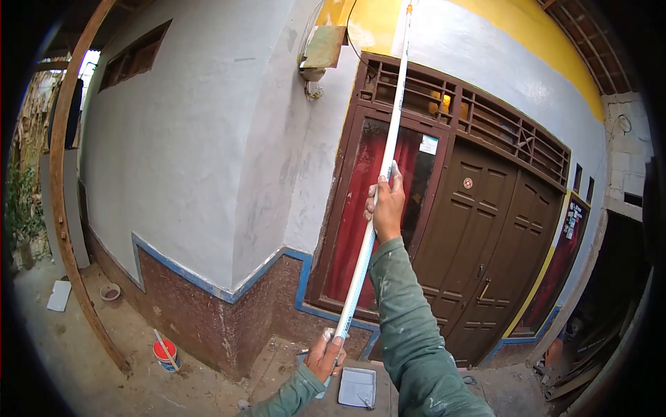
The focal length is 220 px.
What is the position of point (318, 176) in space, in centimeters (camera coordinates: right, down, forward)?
(-8.4, -20.7, 128.3)

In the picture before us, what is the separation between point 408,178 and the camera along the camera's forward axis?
4.243ft

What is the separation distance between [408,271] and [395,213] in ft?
0.355

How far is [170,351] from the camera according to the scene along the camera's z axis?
0.846 metres

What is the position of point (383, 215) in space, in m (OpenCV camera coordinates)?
(0.093, 0.008, 0.381)

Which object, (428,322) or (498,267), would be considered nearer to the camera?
(428,322)

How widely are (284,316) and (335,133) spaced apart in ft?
4.544

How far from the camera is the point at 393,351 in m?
0.327

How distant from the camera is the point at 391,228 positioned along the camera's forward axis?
0.378 metres

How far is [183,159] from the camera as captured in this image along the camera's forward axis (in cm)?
73.3

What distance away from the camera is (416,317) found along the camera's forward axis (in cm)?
32.4

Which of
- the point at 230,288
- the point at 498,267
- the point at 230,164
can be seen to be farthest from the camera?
the point at 498,267

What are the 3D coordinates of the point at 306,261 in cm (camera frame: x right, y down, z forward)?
(-17.0, 34.0, 141.2)

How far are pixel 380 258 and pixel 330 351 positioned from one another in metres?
0.198

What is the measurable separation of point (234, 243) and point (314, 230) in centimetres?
64.5

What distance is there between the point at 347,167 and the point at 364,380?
1.582 m

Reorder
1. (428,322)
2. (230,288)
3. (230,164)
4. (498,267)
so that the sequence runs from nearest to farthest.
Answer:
(428,322), (230,164), (230,288), (498,267)

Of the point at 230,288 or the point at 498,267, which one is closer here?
the point at 230,288

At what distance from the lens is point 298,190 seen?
51.99 inches

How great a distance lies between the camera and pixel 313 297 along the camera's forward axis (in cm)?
144.0

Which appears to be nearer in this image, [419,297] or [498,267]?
[419,297]

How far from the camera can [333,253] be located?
1374 millimetres

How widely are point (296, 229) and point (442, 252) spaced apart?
0.984m
